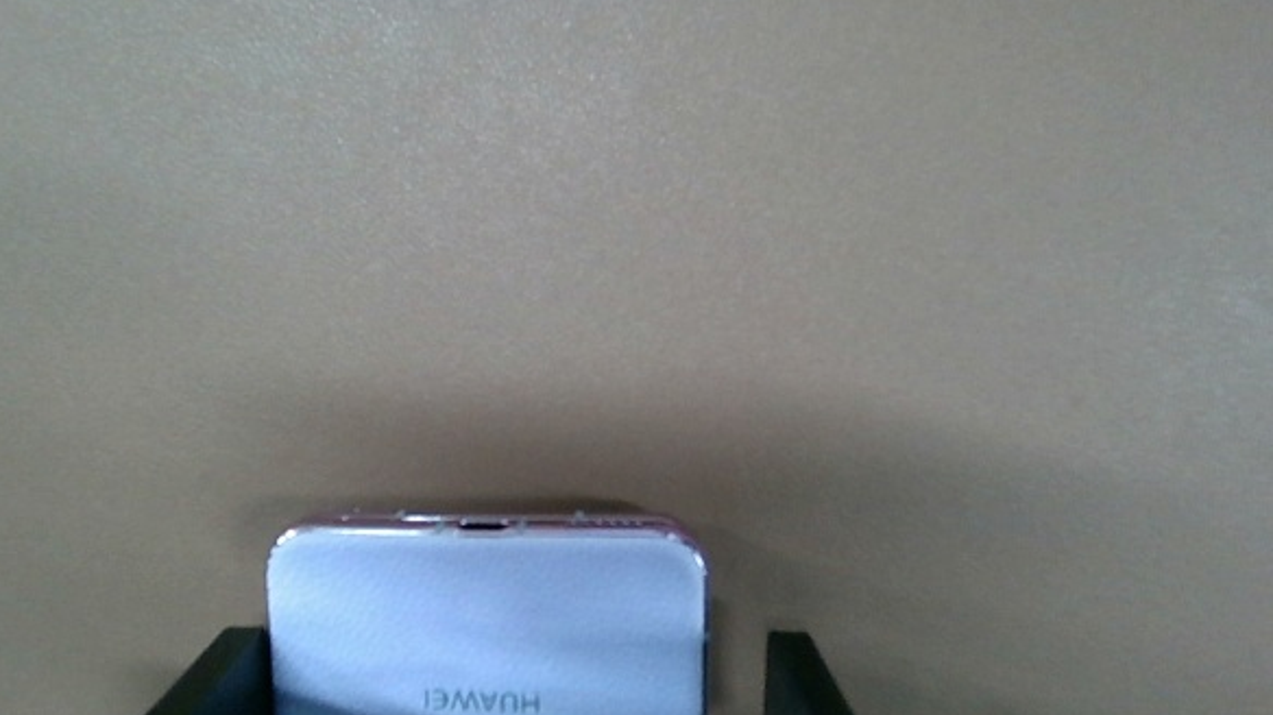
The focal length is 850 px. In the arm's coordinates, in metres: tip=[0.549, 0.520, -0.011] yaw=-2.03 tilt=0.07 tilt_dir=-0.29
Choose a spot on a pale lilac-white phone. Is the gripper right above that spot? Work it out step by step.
Pale lilac-white phone: pixel (489, 681)
Where the gripper would land: (525, 652)
Offset right in the image ≈ -0.003 m
Offset up in the image ≈ 0.006 m (measured in the arm's xy plane; from this camera angle, the point appears below the landing spot)
Image right, in the arm's axes = (cos(yaw), sin(yaw)) = (cos(-2.03), sin(-2.03)) = (-0.443, -0.896)
Image up, in the arm's axes = (-sin(yaw), cos(yaw)) = (0.896, -0.443)
Move = offset right × image right + offset up × image up = -0.003 × (-0.443, -0.896) + 0.006 × (0.896, -0.443) = (0.007, 0.000) m
Goal = tip + move = (0.549, 0.520) + (0.007, 0.000) = (0.556, 0.520) m
Distance to move = √(0.007² + 0.000²) = 0.007 m
Lined up (within 0.02 m)? 0.007 < 0.02, so yes
